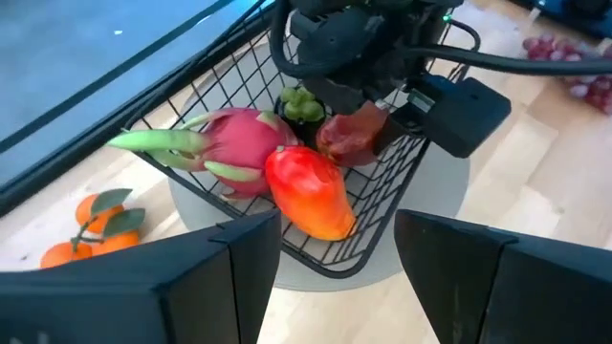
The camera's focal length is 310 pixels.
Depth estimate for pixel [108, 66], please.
178.0 cm.
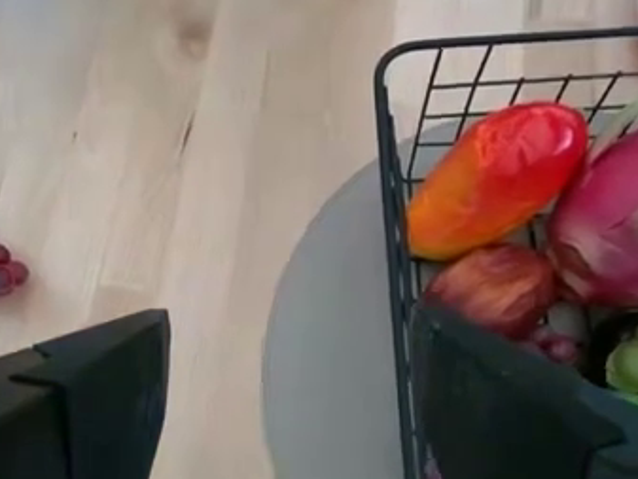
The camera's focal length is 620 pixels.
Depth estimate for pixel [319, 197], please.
44.3 cm.
